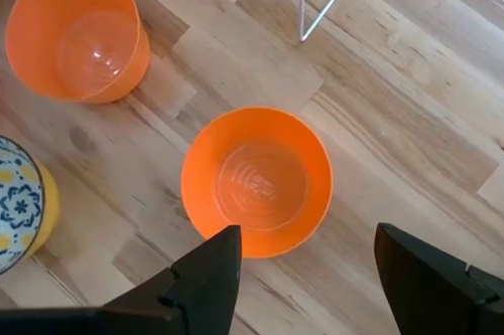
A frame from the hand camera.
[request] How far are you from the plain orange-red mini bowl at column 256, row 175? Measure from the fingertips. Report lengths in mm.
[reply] 195
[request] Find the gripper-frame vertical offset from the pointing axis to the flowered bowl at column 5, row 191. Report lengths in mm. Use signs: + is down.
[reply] 60
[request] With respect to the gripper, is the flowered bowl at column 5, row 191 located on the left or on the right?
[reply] left
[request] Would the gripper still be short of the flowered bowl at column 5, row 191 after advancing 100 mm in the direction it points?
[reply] Yes.
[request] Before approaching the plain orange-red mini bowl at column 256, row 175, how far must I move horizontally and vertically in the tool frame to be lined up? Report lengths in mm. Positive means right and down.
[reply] (-35, 44)
